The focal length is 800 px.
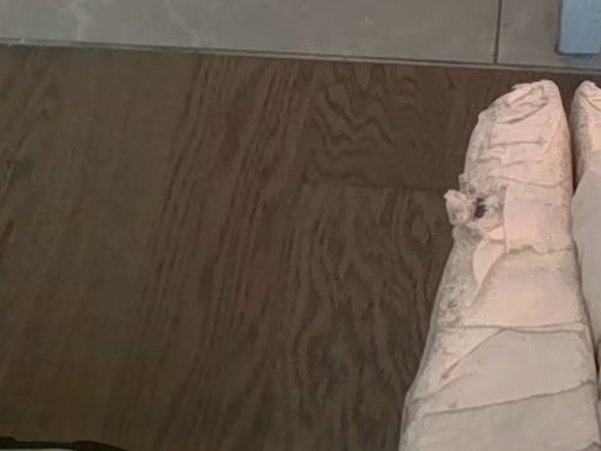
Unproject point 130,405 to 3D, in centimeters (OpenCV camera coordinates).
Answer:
(-13.7, 15.1, 75.0)

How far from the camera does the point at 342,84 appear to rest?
2.642 feet

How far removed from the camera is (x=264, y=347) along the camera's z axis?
2.419 feet

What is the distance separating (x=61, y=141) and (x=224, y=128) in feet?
0.528

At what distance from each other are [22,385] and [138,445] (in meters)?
0.119

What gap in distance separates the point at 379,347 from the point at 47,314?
30.2cm

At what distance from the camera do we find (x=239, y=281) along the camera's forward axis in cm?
76.2

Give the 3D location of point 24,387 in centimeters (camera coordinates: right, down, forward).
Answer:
(-22.9, 13.6, 77.9)

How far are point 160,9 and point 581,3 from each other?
44.7cm

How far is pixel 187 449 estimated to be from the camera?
2.389 feet

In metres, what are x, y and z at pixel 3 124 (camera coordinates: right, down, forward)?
(-0.285, -0.103, 0.878)

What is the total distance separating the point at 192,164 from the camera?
814 mm

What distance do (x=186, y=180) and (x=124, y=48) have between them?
0.559 ft

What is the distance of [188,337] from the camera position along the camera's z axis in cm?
75.7

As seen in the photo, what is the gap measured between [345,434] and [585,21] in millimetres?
425

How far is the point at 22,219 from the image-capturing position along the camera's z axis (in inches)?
32.93

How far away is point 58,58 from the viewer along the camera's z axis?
0.892m

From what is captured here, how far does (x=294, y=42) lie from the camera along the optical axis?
0.834m
